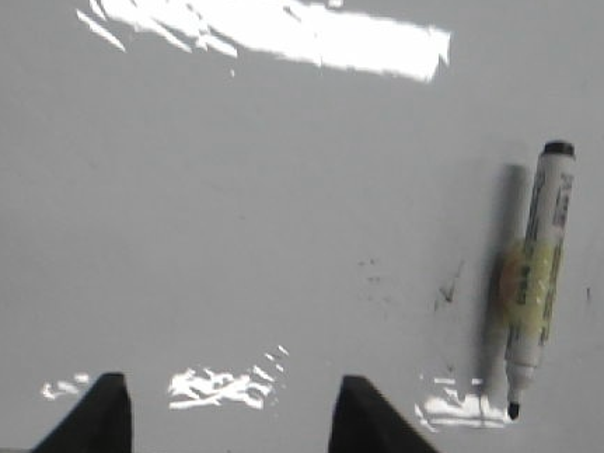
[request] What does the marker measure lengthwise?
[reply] 13.2 centimetres
